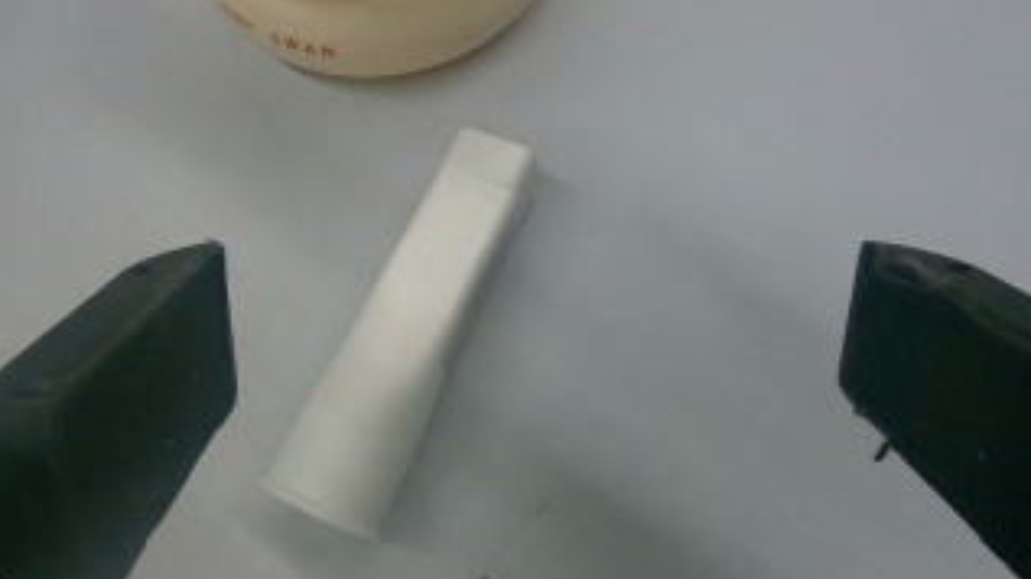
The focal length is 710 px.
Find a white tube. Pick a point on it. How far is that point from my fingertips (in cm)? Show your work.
Where the fingertips would meet: at (526, 271), depth ≈ 11.2 cm
White tube: at (343, 460), depth ≈ 12.8 cm
Forward = object depth - fingertip depth = 12.8 - 11.2 = 1.6 cm
Right of the fingertips ≈ -3.2 cm
Down from the fingertips ≈ 3.5 cm
Distance = √(forward² + right² + down²) = √(1.6² + (-3.2)² + 3.5²) = 5.0 cm
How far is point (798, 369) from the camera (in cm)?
15.1
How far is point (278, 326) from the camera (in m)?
0.17
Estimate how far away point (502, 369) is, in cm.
15.6
